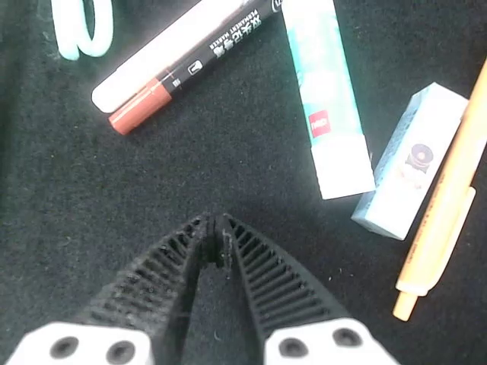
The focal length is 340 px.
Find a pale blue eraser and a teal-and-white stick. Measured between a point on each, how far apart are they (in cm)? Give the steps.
Pale blue eraser: pixel (411, 163), depth ≈ 12.4 cm
Teal-and-white stick: pixel (327, 99), depth ≈ 12.2 cm
Offset in the image plane ≈ 3.8 cm
Depth offset = 12.4 - 12.2 = 0.2 cm
Distance = sqrt(offset in the image plane^2 + depth offset^2) = sqrt(3.8^2 + 0.2^2) = 3.8 cm
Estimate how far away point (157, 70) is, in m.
0.136
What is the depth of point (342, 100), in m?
0.122
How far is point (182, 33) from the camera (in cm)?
13.7
